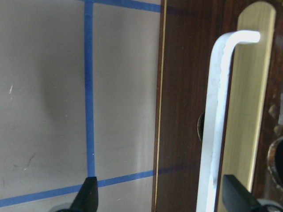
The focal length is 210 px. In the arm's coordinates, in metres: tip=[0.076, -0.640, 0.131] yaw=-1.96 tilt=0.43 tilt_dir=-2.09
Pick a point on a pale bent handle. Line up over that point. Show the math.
Pale bent handle: pixel (219, 111)
Where the gripper would land: (112, 134)
Error right in the picture ≈ 0.036 m
Error up in the picture ≈ 0.056 m
Picture right, in the arm's axes = (cos(yaw), sin(yaw)) = (cos(-1.96), sin(-1.96)) = (-0.379, -0.925)
Picture up, in the arm's axes = (-sin(yaw), cos(yaw)) = (0.925, -0.379)
Move = error right * picture right + error up * picture up = 0.036 * (-0.379, -0.925) + 0.056 * (0.925, -0.379) = (0.038, -0.055) m
New position = tip + move = (0.076, -0.640) + (0.038, -0.055) = (0.114, -0.695) m
Distance to move = sqrt(0.038^2 + (-0.055)^2) = 0.067 m
Lined up before the move (within 0.02 m)? 0.067 >= 0.02, so no
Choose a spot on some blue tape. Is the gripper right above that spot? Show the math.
Blue tape: pixel (89, 88)
Where the gripper would land: (112, 134)
Error right in the picture ≈ -0.027 m
Error up in the picture ≈ 0.064 m
Picture right, in the arm's axes = (cos(yaw), sin(yaw)) = (cos(-1.96), sin(-1.96)) = (-0.379, -0.925)
Picture up, in the arm's axes = (-sin(yaw), cos(yaw)) = (0.925, -0.379)
Move = error right * picture right + error up * picture up = -0.027 * (-0.379, -0.925) + 0.064 * (0.925, -0.379) = (0.069, 0.001) m
New position = tip + move = (0.076, -0.640) + (0.069, 0.001) = (0.145, -0.639) m
Distance to move = sqrt(0.069^2 + 0.001^2) = 0.069 m
Lined up (within 0.02 m)? 0.069 >= 0.02, so no
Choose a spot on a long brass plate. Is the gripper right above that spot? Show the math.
Long brass plate: pixel (248, 88)
Where the gripper would land: (112, 134)
Error right in the picture ≈ 0.060 m
Error up in the picture ≈ 0.070 m
Picture right, in the arm's axes = (cos(yaw), sin(yaw)) = (cos(-1.96), sin(-1.96)) = (-0.379, -0.925)
Picture up, in the arm's axes = (-sin(yaw), cos(yaw)) = (0.925, -0.379)
Move = error right * picture right + error up * picture up = 0.060 * (-0.379, -0.925) + 0.070 * (0.925, -0.379) = (0.042, -0.082) m
New position = tip + move = (0.076, -0.640) + (0.042, -0.082) = (0.118, -0.722) m
Distance to move = sqrt(0.042^2 + (-0.082)^2) = 0.092 m
Lined up (within 0.02 m)? 0.092 >= 0.02, so no
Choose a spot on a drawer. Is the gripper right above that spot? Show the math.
Drawer: pixel (186, 88)
Where the gripper would land: (112, 134)
Error right in the picture ≈ 0.069 m
Error up in the picture ≈ 0.064 m
Picture right, in the arm's axes = (cos(yaw), sin(yaw)) = (cos(-1.96), sin(-1.96)) = (-0.379, -0.925)
Picture up, in the arm's axes = (-sin(yaw), cos(yaw)) = (0.925, -0.379)
Move = error right * picture right + error up * picture up = 0.069 * (-0.379, -0.925) + 0.064 * (0.925, -0.379) = (0.033, -0.088) m
New position = tip + move = (0.076, -0.640) + (0.033, -0.088) = (0.109, -0.728) m
Distance to move = sqrt(0.033^2 + (-0.088)^2) = 0.094 m
Lined up (within 0.02 m)? 0.094 >= 0.02, so no
